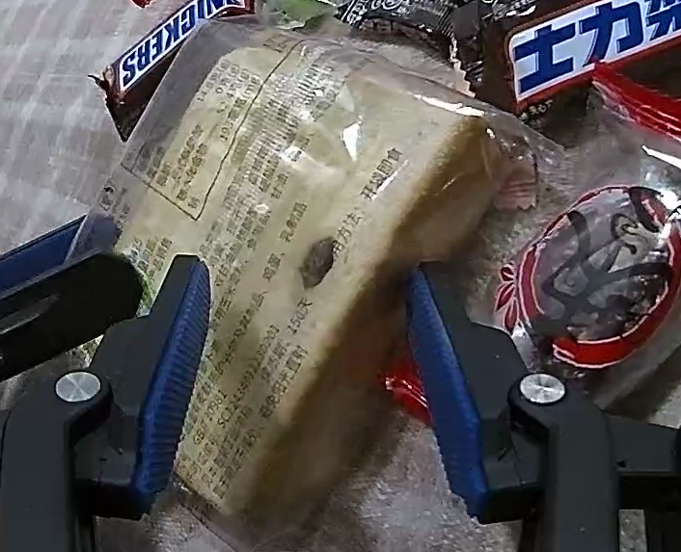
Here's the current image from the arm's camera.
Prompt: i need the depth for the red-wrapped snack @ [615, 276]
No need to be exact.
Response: ~101mm

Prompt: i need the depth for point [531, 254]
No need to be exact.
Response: ~111mm

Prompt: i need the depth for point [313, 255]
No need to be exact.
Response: ~119mm

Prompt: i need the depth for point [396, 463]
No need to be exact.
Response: ~137mm

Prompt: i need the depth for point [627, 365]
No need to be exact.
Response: ~102mm

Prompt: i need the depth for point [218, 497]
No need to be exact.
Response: ~123mm

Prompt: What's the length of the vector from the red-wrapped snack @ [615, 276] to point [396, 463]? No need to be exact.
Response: ~67mm

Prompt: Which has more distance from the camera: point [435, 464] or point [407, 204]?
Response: point [435, 464]

